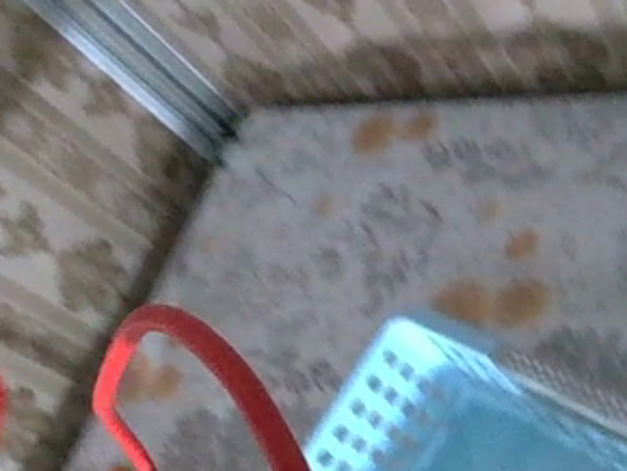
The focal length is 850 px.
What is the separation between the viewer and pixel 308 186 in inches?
25.38

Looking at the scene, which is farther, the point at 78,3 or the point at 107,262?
the point at 107,262

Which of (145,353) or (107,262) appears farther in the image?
(107,262)

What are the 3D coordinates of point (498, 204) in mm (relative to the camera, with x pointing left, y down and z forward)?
(-115, -19, 527)

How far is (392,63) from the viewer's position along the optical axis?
0.622 metres

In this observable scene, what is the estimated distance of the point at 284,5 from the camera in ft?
2.017

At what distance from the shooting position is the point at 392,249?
0.561 meters

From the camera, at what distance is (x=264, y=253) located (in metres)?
0.635

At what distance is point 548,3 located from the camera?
496 mm

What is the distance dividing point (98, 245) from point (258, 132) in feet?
0.557

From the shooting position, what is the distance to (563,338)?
1.482 feet

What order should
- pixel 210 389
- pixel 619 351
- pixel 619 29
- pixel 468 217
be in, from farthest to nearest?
pixel 210 389
pixel 468 217
pixel 619 29
pixel 619 351

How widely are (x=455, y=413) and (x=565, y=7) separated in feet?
0.797

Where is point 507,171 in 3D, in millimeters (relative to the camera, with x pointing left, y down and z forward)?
(-122, -40, 536)

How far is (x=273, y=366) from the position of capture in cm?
56.9

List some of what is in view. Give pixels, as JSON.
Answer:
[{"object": "red cable", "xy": [202, 342]}]

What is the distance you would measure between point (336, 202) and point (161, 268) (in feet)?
0.772

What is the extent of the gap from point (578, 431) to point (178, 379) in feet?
1.055
